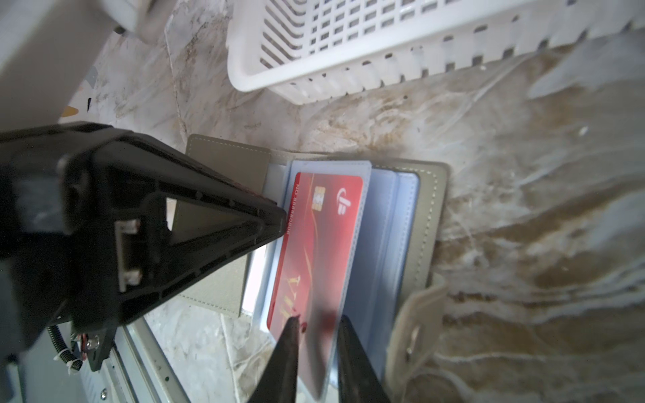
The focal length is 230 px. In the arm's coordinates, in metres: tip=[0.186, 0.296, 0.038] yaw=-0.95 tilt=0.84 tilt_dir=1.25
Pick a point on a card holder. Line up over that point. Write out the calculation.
Card holder: at (427, 216)
Going straight down, the gripper lands at: (321, 327)
Offset right in the picture ≈ 0.042 m
Offset up in the picture ≈ 0.044 m
Picture right, in the arm's axes = (cos(yaw), sin(yaw)) = (cos(-0.95), sin(-0.95)) = (0.582, -0.813)
Picture up, in the arm's axes = (-sin(yaw), cos(yaw)) = (0.813, 0.582)
Move = offset right × picture right + offset up × picture up = 0.042 × (0.582, -0.813) + 0.044 × (0.813, 0.582) = (0.060, -0.009) m
Goal = tip + move = (0.186, 0.296) + (0.060, -0.009) = (0.246, 0.287) m
Length of the move = √(0.060² + (-0.009)²) = 0.061 m
Lined up before the move (within 0.02 m)? 0.061 ≥ 0.02, so no
